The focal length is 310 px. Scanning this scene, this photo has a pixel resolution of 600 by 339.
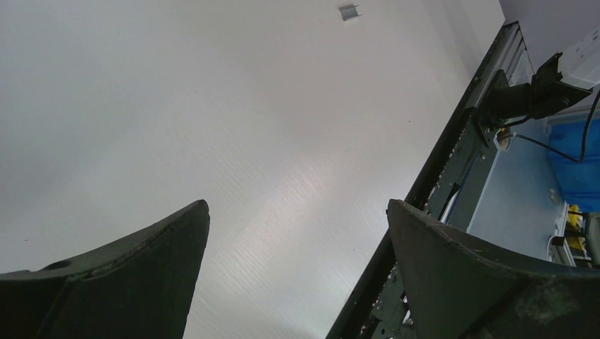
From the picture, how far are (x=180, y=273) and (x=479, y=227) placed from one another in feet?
1.903

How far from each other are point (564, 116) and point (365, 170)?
0.795 metres

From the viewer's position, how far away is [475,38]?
24.32 inches

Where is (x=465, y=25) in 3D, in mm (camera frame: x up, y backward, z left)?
(288, -591, -318)

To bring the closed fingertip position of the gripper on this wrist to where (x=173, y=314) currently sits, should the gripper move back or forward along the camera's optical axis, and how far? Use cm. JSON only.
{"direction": "back", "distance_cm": 4.3}

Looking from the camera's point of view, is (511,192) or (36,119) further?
(511,192)

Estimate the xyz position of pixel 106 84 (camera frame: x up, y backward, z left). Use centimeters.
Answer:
(6.5, -22.2, 14.4)

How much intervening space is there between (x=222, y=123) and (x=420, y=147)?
317 millimetres

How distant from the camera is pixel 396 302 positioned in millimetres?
397

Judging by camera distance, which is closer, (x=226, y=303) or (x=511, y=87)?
(x=226, y=303)

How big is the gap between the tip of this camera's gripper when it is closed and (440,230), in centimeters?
6.8

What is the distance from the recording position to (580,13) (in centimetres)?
68.7

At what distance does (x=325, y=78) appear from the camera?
0.356 m

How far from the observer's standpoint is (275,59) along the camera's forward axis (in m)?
0.315

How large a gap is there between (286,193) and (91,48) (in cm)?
19.9

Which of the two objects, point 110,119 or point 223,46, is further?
point 223,46

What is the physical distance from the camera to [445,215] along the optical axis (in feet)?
1.612

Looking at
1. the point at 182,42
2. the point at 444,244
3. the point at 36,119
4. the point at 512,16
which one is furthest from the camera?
the point at 512,16

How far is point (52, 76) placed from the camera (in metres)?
0.203

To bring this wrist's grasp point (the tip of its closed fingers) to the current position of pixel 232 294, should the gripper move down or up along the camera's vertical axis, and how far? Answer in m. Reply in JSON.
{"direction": "down", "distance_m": 0.091}

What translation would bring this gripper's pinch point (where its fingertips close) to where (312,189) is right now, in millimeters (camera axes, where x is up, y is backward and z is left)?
(-2, -182, -13)

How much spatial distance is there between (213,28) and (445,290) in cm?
27.8

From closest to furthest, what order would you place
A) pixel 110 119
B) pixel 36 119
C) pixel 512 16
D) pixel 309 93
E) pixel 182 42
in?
pixel 36 119, pixel 110 119, pixel 182 42, pixel 309 93, pixel 512 16

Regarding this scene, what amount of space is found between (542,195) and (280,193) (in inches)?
31.63

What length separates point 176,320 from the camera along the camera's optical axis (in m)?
0.110

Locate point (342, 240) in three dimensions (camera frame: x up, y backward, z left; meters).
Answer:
(-0.079, -0.353, -0.046)

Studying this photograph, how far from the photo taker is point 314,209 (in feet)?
1.087
